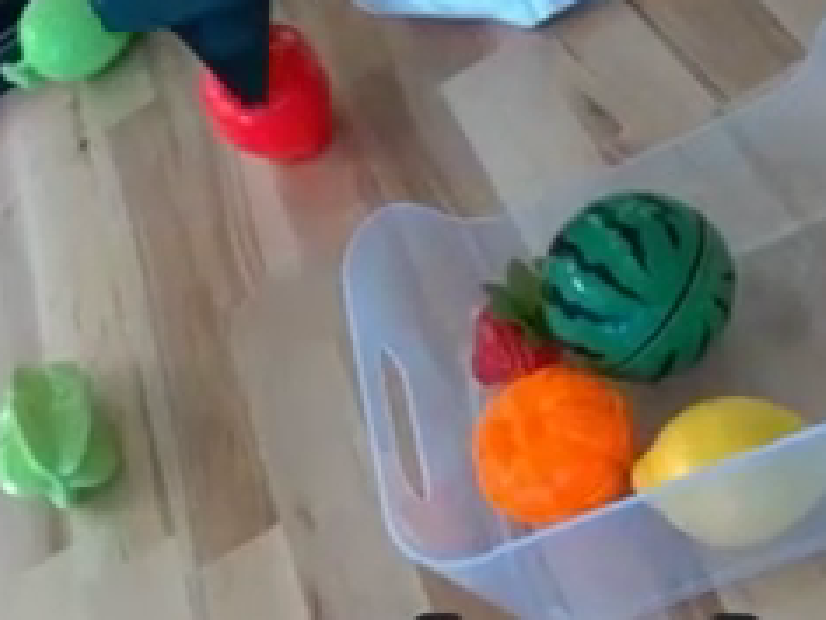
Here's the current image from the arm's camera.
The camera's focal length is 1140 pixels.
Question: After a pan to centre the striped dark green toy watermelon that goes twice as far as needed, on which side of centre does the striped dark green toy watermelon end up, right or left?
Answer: Left

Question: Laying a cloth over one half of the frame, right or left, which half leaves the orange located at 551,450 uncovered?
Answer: Left

